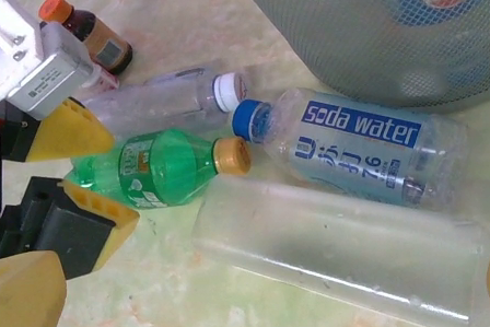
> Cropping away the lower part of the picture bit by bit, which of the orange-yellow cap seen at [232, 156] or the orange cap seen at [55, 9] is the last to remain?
the orange cap
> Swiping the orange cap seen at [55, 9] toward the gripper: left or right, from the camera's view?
right
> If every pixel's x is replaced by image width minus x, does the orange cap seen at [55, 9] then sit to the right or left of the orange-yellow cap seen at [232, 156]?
right
